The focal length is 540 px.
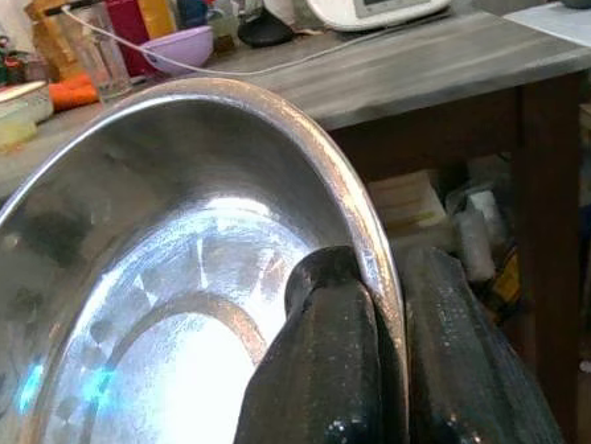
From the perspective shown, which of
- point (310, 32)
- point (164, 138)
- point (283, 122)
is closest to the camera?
point (283, 122)

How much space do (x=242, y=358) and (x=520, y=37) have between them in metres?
0.617

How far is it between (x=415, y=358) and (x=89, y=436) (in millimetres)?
135

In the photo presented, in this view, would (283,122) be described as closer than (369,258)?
No

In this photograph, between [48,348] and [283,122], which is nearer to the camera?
[283,122]

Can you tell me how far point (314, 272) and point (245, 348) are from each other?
61 mm

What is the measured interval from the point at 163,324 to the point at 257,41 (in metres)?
0.953

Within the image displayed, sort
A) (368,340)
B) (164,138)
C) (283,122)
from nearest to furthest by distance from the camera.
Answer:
(368,340)
(283,122)
(164,138)

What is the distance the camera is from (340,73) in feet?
2.232

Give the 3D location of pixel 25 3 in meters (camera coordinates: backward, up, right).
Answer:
(-1.116, 0.420, -0.515)

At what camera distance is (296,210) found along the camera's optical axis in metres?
0.138

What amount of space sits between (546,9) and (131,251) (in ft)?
2.473

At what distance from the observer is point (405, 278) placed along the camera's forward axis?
3.34 inches

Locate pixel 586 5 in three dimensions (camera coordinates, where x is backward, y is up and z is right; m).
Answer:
(-0.701, 0.289, 0.388)

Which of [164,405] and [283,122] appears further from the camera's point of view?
[164,405]

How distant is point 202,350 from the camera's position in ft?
0.491

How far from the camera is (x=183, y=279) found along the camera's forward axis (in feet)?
0.542

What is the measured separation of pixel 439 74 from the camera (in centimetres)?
56.3

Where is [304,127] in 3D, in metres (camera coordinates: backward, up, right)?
(-0.106, 0.018, 0.002)

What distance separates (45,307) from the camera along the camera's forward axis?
0.181 meters

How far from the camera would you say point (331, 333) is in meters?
0.069

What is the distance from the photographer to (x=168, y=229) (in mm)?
173

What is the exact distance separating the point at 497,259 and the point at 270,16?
636 millimetres
